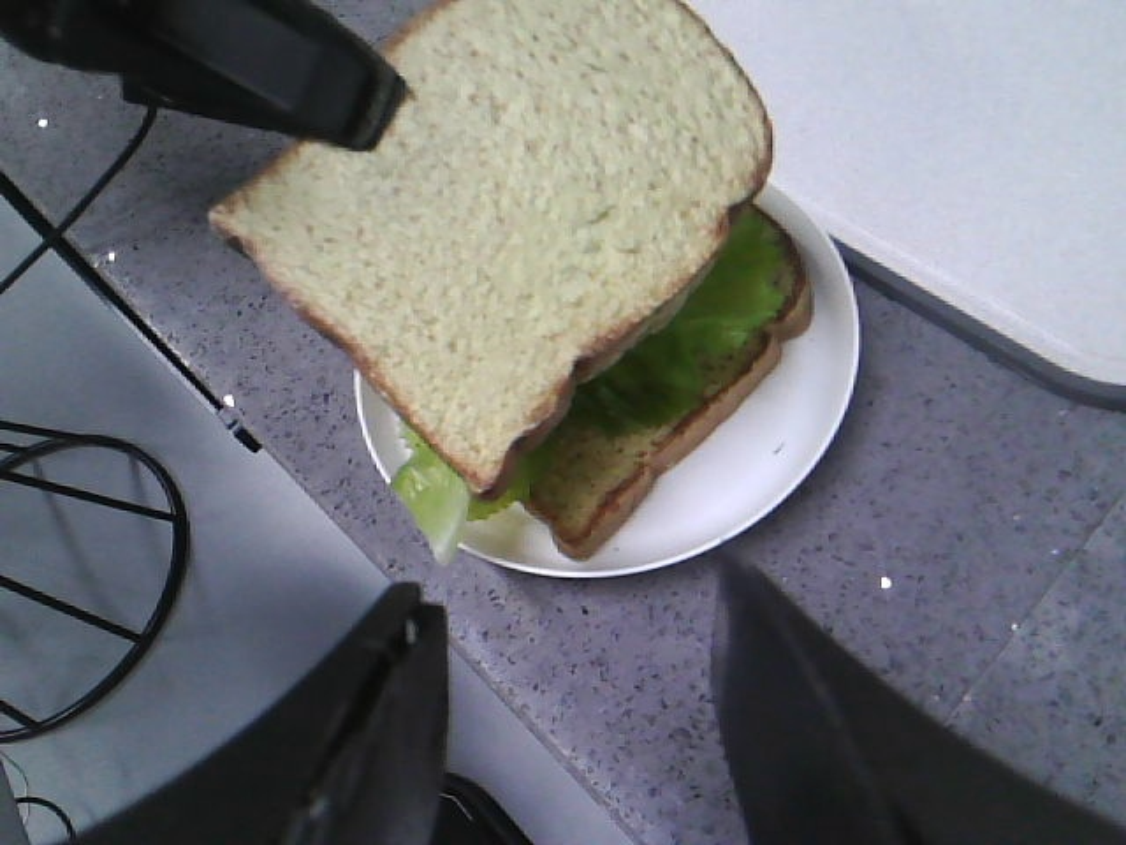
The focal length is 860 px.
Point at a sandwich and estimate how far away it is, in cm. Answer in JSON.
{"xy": [549, 264], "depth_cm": 24.9}
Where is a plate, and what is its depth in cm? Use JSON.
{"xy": [741, 474], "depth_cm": 29.5}
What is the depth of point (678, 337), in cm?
29.6
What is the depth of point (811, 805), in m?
0.072
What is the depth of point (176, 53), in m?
0.228
